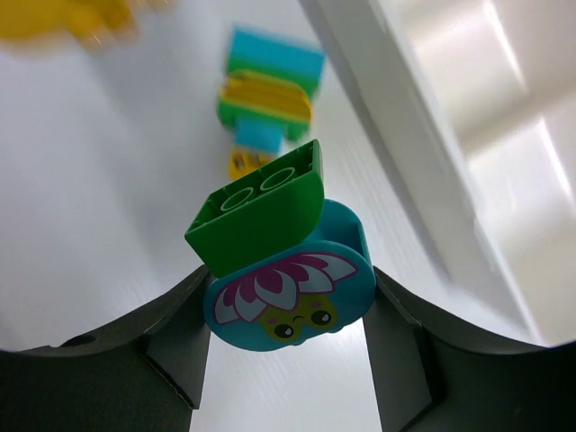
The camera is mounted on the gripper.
In camera coordinates, the surface at (90,140) has a depth of 25.1 cm.
Looking through the camera, the surface at (401,298) is about 10.2 cm away.
The photo places the surface at (349,376) at a depth of 28.7 cm.
The distance between the lens and the surface at (373,251) is 28.1 cm.
The difference in camera distance, the surface at (441,149) minus the surface at (345,221), is 5.4 cm.
